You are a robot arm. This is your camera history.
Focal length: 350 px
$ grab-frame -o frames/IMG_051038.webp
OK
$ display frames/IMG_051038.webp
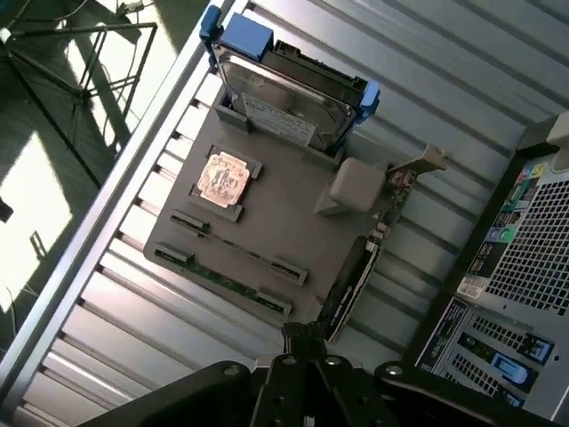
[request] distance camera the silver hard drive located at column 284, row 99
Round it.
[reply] About 24 cm
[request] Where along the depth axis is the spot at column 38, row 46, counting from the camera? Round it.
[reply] About 118 cm
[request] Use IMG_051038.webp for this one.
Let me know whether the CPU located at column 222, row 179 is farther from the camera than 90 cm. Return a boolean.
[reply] False
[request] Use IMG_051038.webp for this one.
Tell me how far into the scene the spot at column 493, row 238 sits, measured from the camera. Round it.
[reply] About 34 cm
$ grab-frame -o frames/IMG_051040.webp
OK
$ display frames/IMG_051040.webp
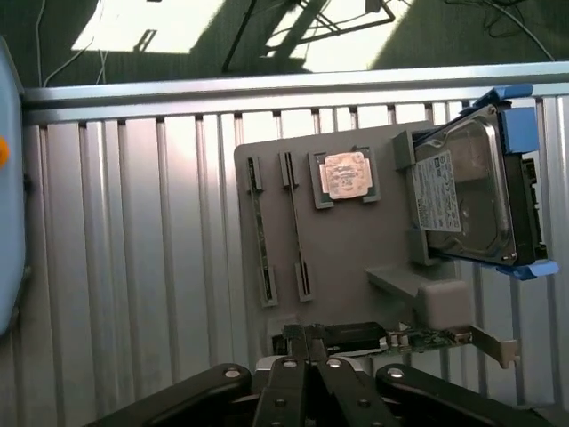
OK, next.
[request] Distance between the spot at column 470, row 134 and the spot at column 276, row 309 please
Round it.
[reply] About 23 cm
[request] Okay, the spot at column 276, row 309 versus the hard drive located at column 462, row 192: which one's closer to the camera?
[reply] The hard drive located at column 462, row 192
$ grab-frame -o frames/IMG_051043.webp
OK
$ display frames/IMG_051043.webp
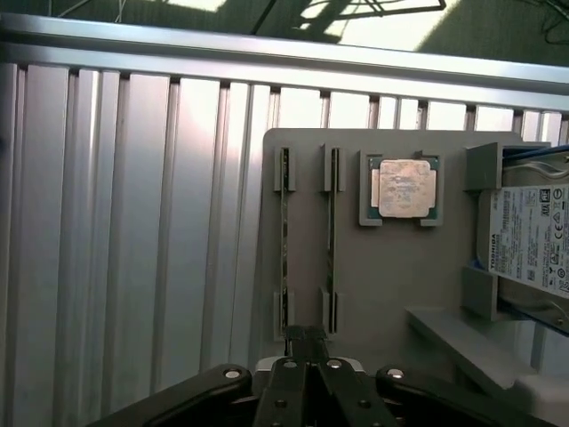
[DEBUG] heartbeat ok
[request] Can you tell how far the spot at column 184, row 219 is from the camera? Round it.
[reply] About 28 cm
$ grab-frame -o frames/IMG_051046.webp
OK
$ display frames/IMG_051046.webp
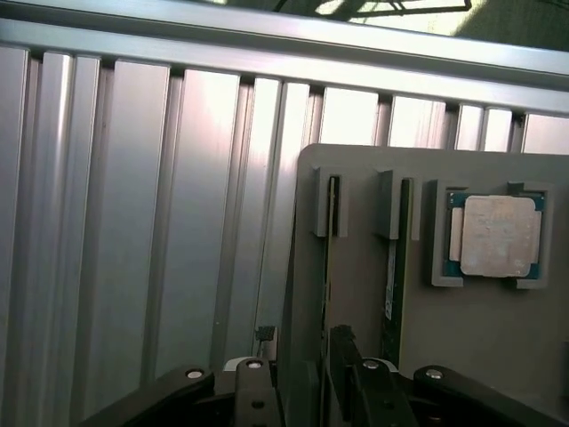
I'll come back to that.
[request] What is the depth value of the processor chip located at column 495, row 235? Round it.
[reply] About 18 cm
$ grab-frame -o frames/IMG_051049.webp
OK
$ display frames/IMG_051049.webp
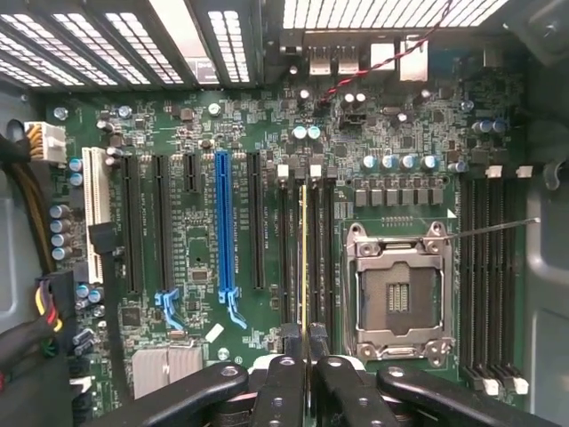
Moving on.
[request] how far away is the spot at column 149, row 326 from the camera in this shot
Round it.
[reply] About 24 cm
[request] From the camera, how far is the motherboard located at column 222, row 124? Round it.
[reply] About 23 cm
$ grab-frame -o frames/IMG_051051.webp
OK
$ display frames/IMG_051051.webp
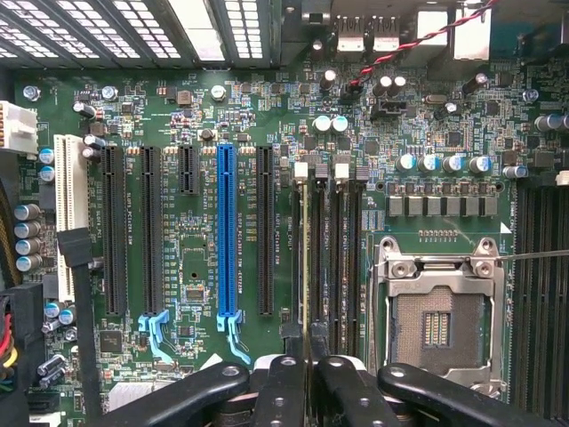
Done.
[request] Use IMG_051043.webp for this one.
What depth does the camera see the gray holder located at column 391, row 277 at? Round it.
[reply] About 28 cm
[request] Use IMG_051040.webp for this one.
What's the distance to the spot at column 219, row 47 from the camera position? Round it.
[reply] About 118 cm
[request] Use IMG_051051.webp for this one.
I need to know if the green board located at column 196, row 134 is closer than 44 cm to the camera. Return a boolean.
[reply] True
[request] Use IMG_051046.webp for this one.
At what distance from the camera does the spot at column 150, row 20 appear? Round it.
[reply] About 19 cm
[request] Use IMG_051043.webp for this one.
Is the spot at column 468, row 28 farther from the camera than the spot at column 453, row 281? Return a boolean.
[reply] True
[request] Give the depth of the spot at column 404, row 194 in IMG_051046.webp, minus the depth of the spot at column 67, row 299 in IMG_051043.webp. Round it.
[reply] -11 cm
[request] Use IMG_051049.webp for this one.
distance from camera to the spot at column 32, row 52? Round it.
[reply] About 17 cm
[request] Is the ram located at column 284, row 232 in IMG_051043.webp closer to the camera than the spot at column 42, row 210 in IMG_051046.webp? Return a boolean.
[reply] False
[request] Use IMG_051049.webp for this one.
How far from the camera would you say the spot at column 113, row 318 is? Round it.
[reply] About 23 cm
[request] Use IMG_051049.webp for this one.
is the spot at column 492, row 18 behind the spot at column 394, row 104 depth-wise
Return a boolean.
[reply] False
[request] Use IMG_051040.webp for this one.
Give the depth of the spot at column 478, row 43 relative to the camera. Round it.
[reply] About 121 cm
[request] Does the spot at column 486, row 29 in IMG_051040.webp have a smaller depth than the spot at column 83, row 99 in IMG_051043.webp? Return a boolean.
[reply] False
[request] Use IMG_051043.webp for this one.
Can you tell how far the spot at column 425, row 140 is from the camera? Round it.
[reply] About 28 cm
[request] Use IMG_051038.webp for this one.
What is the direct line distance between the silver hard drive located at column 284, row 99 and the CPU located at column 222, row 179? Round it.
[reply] About 13 cm
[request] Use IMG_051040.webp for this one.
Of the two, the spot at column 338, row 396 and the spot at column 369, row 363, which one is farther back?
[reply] The spot at column 369, row 363
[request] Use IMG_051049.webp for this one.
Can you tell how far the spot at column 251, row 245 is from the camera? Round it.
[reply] About 23 cm
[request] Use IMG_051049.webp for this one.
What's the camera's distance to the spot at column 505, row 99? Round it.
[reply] About 24 cm
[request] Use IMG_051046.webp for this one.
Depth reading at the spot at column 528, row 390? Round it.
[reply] About 20 cm
